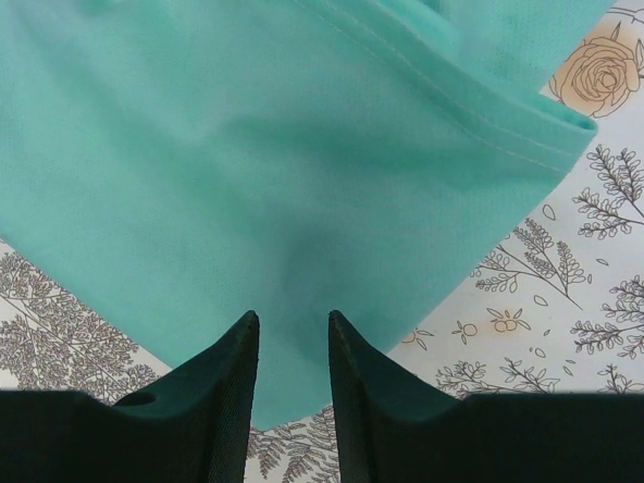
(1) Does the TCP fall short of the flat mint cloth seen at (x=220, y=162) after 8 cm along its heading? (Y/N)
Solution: N
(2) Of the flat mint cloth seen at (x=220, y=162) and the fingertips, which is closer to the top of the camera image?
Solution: the flat mint cloth seen at (x=220, y=162)
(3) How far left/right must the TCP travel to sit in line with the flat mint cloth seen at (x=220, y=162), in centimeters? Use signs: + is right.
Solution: -3.0
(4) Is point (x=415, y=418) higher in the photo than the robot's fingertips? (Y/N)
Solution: N
